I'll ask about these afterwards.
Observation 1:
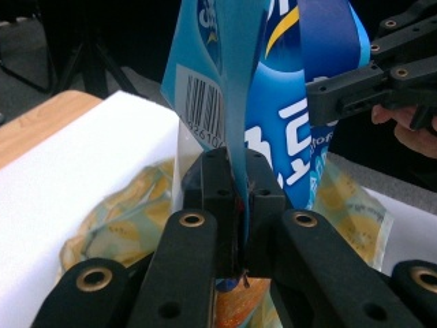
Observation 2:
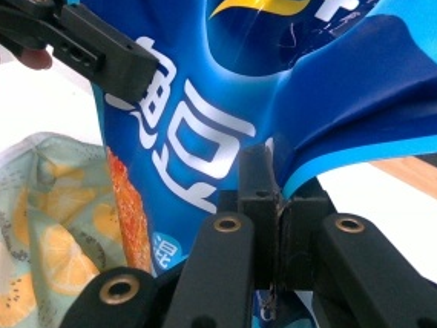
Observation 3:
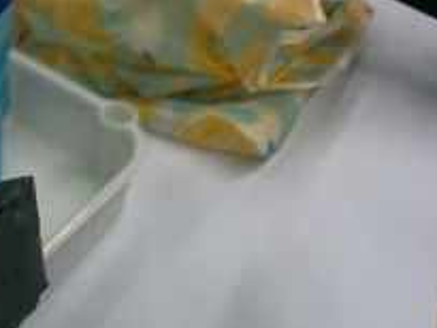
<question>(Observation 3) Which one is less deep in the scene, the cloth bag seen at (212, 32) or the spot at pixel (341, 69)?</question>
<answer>The cloth bag seen at (212, 32).</answer>
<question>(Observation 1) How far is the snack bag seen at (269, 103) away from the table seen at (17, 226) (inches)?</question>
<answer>10.8 in.</answer>
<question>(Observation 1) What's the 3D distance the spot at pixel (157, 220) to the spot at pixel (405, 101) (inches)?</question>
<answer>7.4 in.</answer>
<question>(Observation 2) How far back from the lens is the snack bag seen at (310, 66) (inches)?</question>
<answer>3.5 in.</answer>
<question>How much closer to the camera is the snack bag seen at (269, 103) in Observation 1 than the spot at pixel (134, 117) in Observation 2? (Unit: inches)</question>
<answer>1.2 in.</answer>
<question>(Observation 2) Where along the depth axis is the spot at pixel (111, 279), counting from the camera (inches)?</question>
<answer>2.3 in.</answer>
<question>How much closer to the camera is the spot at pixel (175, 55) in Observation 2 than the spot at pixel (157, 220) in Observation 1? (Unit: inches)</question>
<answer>5.1 in.</answer>
